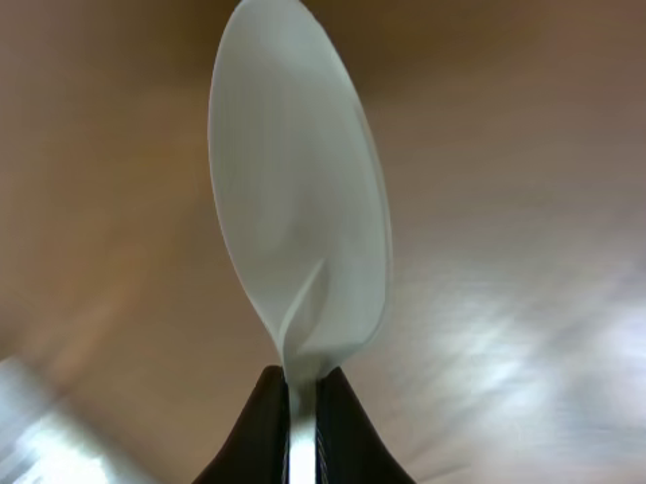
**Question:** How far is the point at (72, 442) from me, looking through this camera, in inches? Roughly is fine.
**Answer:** Around 11 in

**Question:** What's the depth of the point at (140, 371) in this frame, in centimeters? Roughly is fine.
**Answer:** Around 25 cm

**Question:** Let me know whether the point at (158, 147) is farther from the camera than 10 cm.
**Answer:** Yes

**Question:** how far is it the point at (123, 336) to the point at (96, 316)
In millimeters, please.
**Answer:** Around 20 mm

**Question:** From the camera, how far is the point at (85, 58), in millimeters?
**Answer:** Around 196 mm

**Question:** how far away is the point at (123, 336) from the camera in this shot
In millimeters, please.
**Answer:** Around 242 mm

